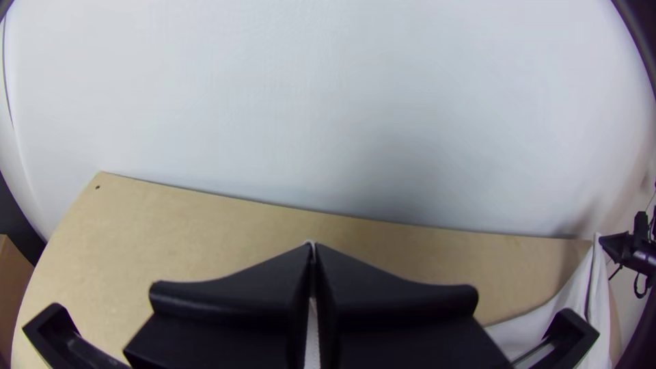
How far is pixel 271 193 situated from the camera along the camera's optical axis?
0.245 meters

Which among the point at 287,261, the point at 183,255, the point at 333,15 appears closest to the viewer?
the point at 287,261

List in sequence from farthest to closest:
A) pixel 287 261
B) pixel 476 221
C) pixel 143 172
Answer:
pixel 476 221 > pixel 143 172 > pixel 287 261

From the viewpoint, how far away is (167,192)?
21.4cm

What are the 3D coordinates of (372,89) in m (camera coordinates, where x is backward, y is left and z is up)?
(-0.173, -0.047, 0.077)

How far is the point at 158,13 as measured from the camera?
0.120 metres

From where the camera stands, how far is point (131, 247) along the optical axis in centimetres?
16.0

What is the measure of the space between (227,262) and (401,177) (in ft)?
0.600

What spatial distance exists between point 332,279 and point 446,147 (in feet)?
0.676

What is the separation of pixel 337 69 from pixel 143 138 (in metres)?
0.202

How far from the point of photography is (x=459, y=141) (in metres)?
0.200

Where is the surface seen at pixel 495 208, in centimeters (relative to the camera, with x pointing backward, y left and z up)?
(-26.6, -26.4, -3.2)

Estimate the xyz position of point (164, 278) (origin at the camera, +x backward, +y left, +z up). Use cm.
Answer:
(-15.0, 11.7, -7.2)

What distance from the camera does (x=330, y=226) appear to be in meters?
0.222

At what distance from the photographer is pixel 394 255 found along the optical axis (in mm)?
206

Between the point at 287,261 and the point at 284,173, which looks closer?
the point at 287,261

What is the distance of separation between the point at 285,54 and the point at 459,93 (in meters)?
0.151

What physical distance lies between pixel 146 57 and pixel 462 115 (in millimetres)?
291

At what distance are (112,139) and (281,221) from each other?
0.726 ft

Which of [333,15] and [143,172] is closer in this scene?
[333,15]

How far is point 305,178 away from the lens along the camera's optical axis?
0.233 m

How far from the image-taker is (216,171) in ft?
0.748

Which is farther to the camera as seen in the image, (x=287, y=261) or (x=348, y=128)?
(x=348, y=128)
